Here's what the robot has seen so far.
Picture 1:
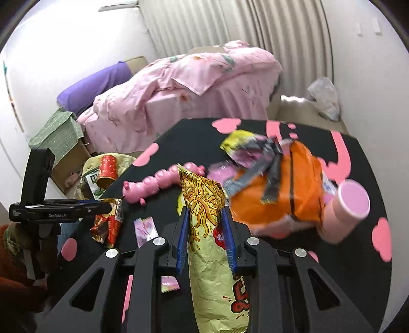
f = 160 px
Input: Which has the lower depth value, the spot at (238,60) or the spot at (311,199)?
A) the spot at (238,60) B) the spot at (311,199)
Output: B) the spot at (311,199)
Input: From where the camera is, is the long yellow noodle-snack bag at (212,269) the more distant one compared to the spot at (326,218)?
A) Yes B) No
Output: B) No
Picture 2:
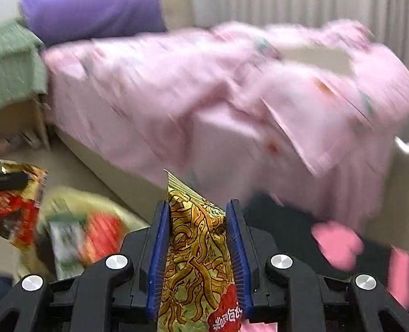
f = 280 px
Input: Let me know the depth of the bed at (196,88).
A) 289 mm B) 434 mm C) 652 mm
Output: C) 652 mm
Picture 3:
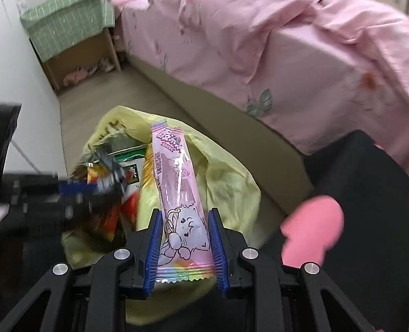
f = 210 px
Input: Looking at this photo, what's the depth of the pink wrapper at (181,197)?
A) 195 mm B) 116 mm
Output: B) 116 mm
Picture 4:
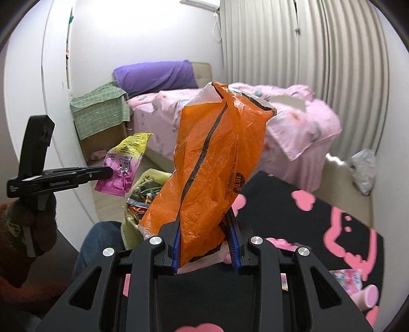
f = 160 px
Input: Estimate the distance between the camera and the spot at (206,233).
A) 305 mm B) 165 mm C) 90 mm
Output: C) 90 mm
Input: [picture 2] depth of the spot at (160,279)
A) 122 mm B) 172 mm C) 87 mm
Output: C) 87 mm
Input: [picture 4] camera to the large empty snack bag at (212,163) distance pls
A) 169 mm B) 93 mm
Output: B) 93 mm
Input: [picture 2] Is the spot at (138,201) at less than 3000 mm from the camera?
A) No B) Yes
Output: B) Yes
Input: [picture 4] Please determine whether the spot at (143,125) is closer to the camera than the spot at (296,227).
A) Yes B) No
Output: B) No
